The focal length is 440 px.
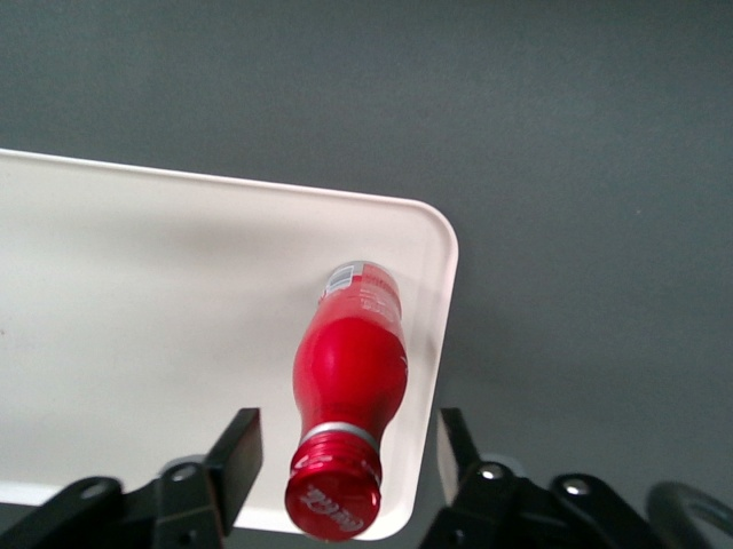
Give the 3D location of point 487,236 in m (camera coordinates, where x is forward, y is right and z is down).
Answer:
(0.288, 0.075, -0.025)

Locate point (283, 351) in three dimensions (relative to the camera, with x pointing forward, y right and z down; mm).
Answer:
(306, -61, 53)

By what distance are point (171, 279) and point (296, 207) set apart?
0.320 feet

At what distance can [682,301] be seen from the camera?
30.1cm

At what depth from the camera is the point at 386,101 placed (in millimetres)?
266

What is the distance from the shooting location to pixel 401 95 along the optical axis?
26.5 cm

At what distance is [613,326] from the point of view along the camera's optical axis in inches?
12.01

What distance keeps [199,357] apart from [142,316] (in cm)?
4.7

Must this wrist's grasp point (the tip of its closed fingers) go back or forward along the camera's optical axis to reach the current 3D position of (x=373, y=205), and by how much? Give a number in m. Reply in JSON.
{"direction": "forward", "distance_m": 0.126}

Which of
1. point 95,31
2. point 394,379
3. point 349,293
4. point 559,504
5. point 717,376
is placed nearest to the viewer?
point 559,504

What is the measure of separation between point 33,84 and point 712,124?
1.360ft

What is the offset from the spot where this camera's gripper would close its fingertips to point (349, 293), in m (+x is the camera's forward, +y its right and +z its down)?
(0.066, -0.001, -0.044)

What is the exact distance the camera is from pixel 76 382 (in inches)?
12.25

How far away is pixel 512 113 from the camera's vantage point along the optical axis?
26.9 cm

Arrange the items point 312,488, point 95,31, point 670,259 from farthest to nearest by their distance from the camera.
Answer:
point 670,259 → point 95,31 → point 312,488

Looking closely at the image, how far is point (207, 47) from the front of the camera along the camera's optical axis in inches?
10.14

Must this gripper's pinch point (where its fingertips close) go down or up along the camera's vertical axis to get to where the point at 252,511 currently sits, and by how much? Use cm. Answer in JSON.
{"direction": "down", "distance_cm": 13.0}

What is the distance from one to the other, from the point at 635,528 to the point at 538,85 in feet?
0.818

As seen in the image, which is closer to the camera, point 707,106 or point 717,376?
point 707,106

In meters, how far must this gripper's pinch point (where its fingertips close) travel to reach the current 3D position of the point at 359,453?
0.034

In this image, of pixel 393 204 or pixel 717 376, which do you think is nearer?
pixel 393 204

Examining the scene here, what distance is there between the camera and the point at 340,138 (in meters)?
0.272

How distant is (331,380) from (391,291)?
0.392 ft

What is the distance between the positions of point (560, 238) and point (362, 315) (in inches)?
6.72

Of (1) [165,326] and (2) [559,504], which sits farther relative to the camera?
(1) [165,326]

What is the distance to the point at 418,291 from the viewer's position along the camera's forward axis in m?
0.296

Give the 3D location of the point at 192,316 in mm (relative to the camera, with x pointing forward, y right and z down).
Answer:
(299, -121, 28)
